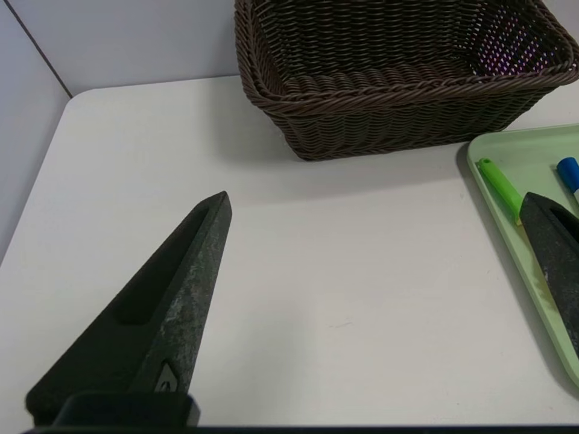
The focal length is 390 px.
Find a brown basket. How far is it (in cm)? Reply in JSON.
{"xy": [377, 76], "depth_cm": 46.4}
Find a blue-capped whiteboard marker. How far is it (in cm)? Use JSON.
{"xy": [570, 173], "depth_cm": 36.5}
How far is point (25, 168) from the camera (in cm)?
38.7
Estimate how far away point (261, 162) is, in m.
0.398
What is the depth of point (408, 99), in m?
0.304
